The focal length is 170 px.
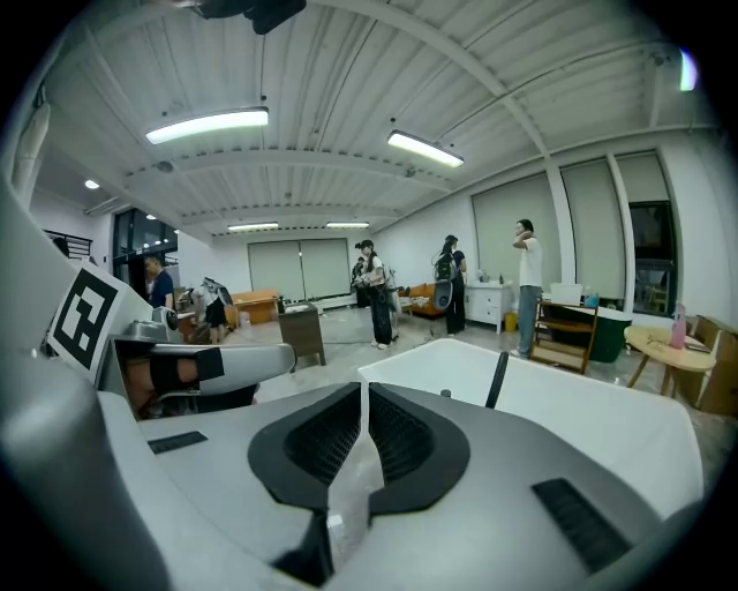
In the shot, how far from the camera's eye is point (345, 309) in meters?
5.333

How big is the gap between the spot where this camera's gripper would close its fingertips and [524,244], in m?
2.159

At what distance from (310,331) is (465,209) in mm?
3612

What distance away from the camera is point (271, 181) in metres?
2.427

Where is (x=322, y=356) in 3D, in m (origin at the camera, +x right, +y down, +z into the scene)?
(-0.547, 0.721, 2.037)

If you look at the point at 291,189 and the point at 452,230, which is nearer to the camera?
the point at 291,189

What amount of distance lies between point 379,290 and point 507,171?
308.1cm

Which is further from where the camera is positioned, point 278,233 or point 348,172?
point 278,233

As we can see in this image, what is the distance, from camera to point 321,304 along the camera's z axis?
5287 mm

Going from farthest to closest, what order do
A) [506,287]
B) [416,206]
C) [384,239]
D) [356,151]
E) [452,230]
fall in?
[384,239], [416,206], [452,230], [506,287], [356,151]

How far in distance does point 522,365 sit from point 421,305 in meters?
2.898

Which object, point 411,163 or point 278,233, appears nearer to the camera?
point 411,163

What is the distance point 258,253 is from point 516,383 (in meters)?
5.674

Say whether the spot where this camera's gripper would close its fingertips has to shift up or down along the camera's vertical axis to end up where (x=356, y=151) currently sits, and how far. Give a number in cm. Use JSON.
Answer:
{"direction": "up", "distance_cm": 208.7}

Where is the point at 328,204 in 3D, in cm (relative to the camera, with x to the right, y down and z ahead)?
(-90.3, -212.8, 372.0)

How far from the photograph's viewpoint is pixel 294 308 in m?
2.058

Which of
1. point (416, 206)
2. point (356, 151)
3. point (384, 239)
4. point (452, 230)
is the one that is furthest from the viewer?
point (384, 239)

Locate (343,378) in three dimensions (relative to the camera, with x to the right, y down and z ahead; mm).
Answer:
(-260, 874, 1779)

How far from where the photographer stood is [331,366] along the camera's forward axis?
2.038 metres

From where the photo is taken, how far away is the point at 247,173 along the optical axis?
80.37 inches

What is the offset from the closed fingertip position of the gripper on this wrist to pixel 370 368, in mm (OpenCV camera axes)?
(27, 345, 821)

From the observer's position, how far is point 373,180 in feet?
9.472

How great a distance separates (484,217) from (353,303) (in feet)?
14.124

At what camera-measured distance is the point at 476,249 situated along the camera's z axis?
9.980 feet

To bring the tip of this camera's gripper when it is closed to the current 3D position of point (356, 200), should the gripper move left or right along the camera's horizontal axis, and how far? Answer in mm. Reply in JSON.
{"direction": "left", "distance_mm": 226}

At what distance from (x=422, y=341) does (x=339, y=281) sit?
3532 millimetres

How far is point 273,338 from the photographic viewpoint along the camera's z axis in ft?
10.340
